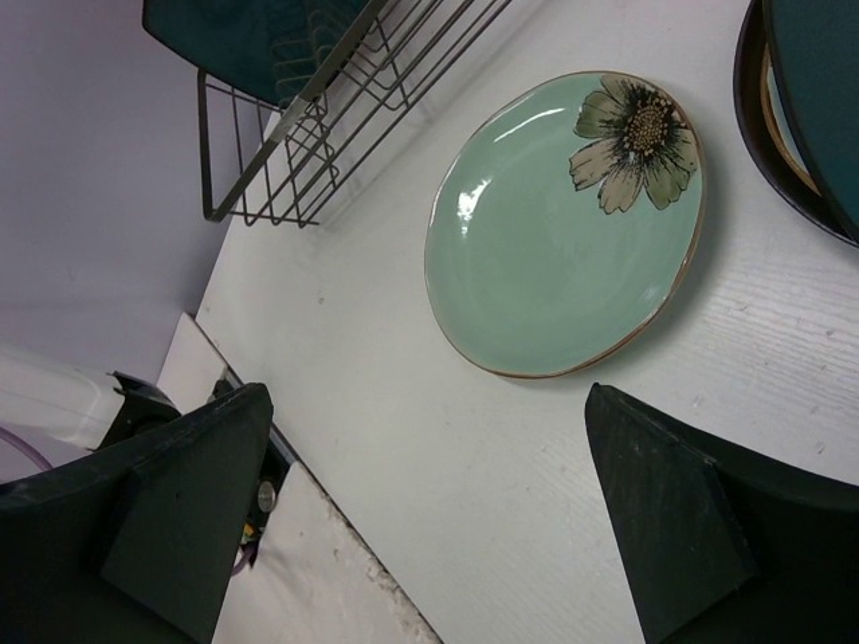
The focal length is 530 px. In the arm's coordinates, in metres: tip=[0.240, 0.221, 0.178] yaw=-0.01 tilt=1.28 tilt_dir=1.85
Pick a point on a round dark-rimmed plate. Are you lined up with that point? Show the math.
Round dark-rimmed plate: at (810, 204)
Going straight down, the gripper lands at: (668, 434)
Gap right in the image ≈ 0.083 m
Gap up in the image ≈ 0.086 m
Image right, in the arm's axes = (cos(yaw), sin(yaw)) = (cos(-0.01), sin(-0.01)) = (1.000, -0.010)
Image up, in the arm's axes = (-sin(yaw), cos(yaw)) = (0.010, 1.000)
Move = gap right × image right + gap up × image up = 0.083 × (1.000, -0.010) + 0.086 × (0.010, 1.000) = (0.084, 0.085) m
Goal = tip + move = (0.240, 0.221) + (0.084, 0.085) = (0.324, 0.306) m
Distance to move = √(0.084² + 0.085²) = 0.120 m
Lined up (within 0.02 m)? 0.120 ≥ 0.02, so no
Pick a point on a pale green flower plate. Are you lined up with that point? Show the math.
Pale green flower plate: at (565, 224)
Going straight down, the gripper lands at: (668, 434)
Gap right in the image ≈ -0.044 m
Gap up in the image ≈ 0.135 m
Image right, in the arm's axes = (cos(yaw), sin(yaw)) = (cos(-0.01), sin(-0.01)) = (1.000, -0.010)
Image up, in the arm's axes = (-sin(yaw), cos(yaw)) = (0.010, 1.000)
Move = gap right × image right + gap up × image up = -0.044 × (1.000, -0.010) + 0.135 × (0.010, 1.000) = (-0.043, 0.135) m
Goal = tip + move = (0.240, 0.221) + (-0.043, 0.135) = (0.197, 0.356) m
Distance to move = √((-0.043)² + 0.135²) = 0.142 m
Lined up (within 0.02 m)? 0.142 ≥ 0.02, so no
